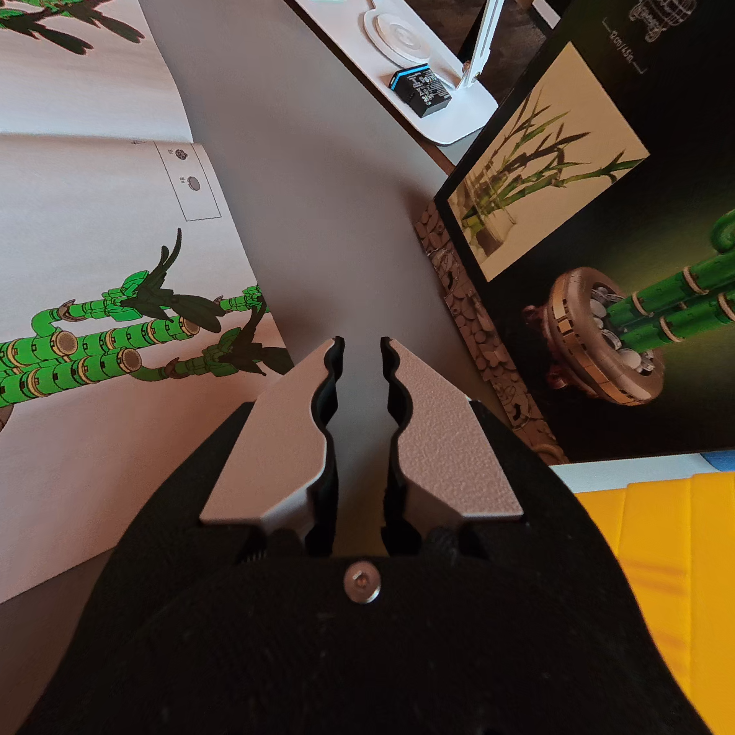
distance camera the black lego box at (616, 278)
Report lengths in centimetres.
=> 13.6
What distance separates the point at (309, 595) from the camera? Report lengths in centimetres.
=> 4.9
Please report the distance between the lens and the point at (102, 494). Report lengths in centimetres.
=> 11.6
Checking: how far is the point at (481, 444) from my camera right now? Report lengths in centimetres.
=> 8.0
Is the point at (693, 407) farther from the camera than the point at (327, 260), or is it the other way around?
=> point at (327, 260)
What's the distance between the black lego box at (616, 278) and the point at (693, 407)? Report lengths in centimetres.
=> 6.1
